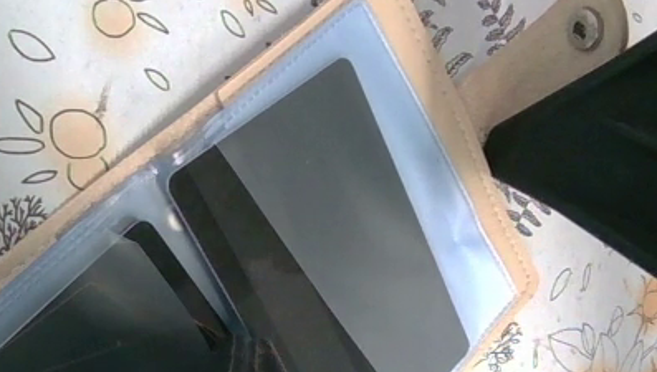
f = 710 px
Question: I'd like the distance from the camera to point x=265, y=262.
Answer: Around 6.1 in

Question: I'd like the distance from the camera to point x=202, y=334.
Answer: Around 5.7 in

Question: I'd like the distance from the camera to point x=176, y=295.
Answer: Around 5.6 in

Question: I'd like the distance from the camera to point x=250, y=15.
Answer: Around 6.2 in

Question: I'd like the distance from the camera to point x=508, y=126.
Answer: Around 7.4 in

Question: I'd like the distance from the camera to point x=325, y=293.
Answer: Around 6.4 in

